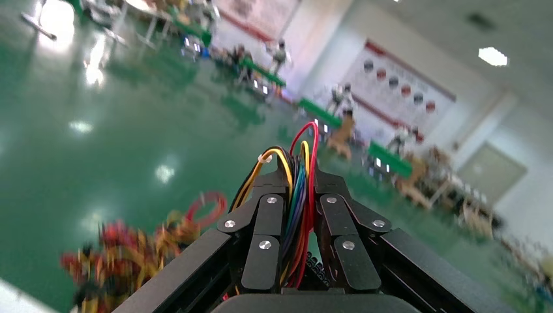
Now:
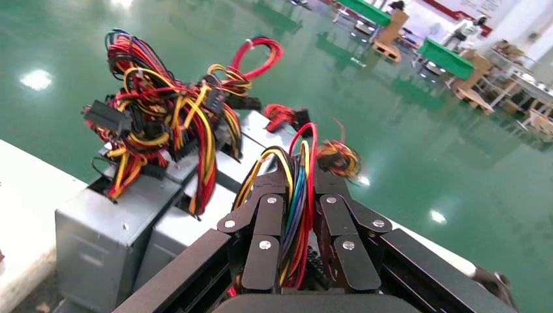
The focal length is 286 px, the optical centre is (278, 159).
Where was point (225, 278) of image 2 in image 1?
on the gripper
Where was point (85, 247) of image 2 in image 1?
out of view
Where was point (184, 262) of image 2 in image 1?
on the gripper
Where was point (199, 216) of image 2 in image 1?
out of view
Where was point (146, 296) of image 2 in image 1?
on the gripper
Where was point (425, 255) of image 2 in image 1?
on the gripper
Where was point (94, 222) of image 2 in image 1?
out of view
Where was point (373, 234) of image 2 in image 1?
on the gripper
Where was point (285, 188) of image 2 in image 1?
on the gripper
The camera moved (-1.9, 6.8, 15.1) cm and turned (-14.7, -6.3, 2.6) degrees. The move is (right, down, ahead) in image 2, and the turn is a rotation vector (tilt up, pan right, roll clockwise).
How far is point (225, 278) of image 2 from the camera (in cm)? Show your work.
In image 1: it moves with the camera, so can't triangulate
Depth: about 9.3 cm
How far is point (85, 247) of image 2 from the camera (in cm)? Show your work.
In image 1: out of view, so can't triangulate
Depth: about 19.6 cm
